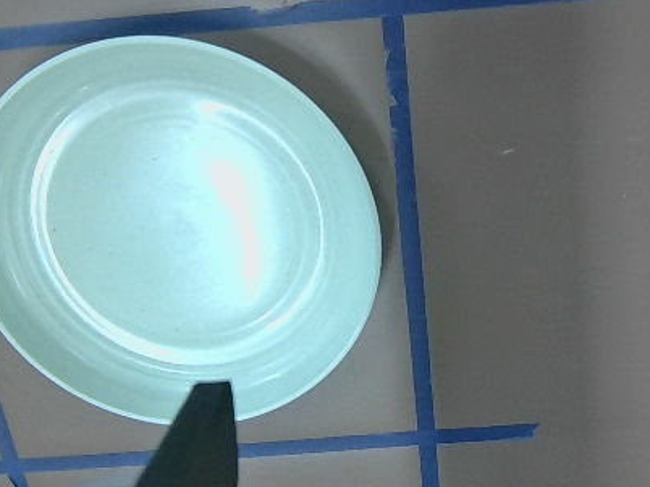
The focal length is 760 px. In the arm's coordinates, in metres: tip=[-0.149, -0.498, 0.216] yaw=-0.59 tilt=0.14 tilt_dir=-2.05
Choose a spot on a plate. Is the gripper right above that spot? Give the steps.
Plate: at (165, 227)
Spot straight below the gripper: (431, 146)
Error right in the image ≈ -0.131 m
Error up in the image ≈ -0.037 m
Image right, in the arm's axes = (cos(yaw), sin(yaw)) = (cos(-0.59), sin(-0.59)) = (0.831, -0.556)
Image up, in the arm's axes = (-sin(yaw), cos(yaw)) = (0.556, 0.831)
Move = error right * image right + error up * image up = -0.131 * (0.831, -0.556) + (-0.037) * (0.556, 0.831) = (-0.129, 0.042) m
New position = tip + move = (-0.149, -0.498) + (-0.129, 0.042) = (-0.278, -0.456) m
Length of the move = sqrt((-0.129)^2 + 0.042^2) = 0.136 m
Lined up (within 0.02 m)? 0.136 >= 0.02, so no
